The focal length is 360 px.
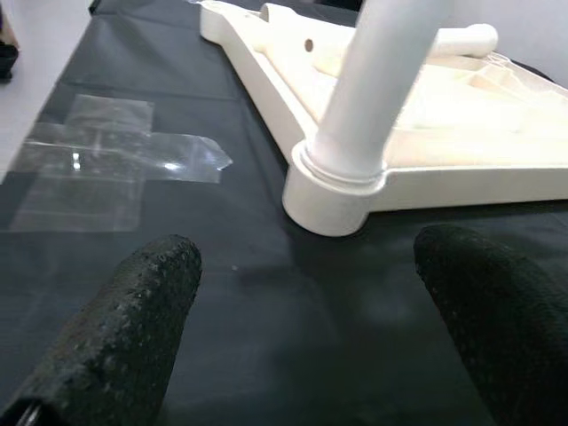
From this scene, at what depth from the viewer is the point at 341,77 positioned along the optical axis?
6.74 inches

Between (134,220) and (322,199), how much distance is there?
0.101m

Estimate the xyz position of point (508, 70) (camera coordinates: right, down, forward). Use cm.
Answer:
(33.1, -21.4, 53.9)

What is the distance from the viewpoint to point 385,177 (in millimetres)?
203

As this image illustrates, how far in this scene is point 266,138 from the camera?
0.286m

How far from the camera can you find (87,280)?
0.519ft

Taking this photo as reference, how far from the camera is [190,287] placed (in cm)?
9.2

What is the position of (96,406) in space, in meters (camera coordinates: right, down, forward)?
(-0.029, 0.029, 0.054)

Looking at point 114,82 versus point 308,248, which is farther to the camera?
point 114,82

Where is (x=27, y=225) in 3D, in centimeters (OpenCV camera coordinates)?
(-12.6, 0.7, 17.2)

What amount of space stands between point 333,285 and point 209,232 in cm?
7.2

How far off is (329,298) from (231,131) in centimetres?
16.2

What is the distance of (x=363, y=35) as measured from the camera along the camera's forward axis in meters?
0.154

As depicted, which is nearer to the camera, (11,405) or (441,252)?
(11,405)

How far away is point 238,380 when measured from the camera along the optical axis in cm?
14.1

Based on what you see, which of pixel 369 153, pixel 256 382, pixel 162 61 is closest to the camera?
pixel 256 382

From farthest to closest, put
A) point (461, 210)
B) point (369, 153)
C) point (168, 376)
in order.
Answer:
point (461, 210)
point (369, 153)
point (168, 376)

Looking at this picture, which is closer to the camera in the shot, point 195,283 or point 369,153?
point 195,283

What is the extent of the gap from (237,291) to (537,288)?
0.129 m

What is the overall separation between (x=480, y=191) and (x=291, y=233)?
146 millimetres

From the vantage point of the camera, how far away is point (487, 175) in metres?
0.244

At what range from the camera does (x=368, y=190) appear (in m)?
0.192

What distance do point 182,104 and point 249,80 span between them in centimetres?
7.0
